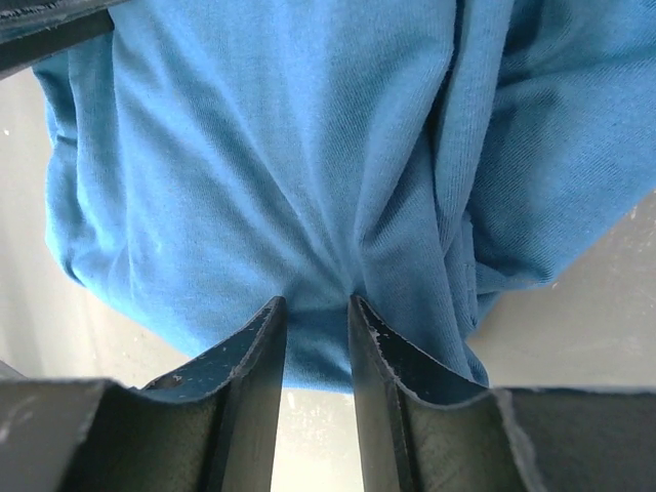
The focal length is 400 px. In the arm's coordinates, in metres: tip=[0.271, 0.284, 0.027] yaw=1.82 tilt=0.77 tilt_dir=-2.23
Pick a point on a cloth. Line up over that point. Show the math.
Cloth: pixel (417, 156)
Where the gripper would land: (317, 303)
Offset right in the picture ~ 0.036 m
Offset up in the picture ~ 0.056 m
Picture right, in the arm's axes = (cos(yaw), sin(yaw)) = (cos(1.82), sin(1.82)) = (-0.247, 0.969)
Picture up, in the arm's axes = (-sin(yaw), cos(yaw)) = (-0.969, -0.247)
Move = offset right * picture right + offset up * picture up = 0.036 * (-0.247, 0.969) + 0.056 * (-0.969, -0.247) = (-0.063, 0.021) m
New position = tip + move = (0.271, 0.284) + (-0.063, 0.021) = (0.208, 0.305) m
Distance to move = sqrt((-0.063)**2 + 0.021**2) = 0.066 m
Lined up to begin with (within 0.02 m)? 0.066 >= 0.02, so no
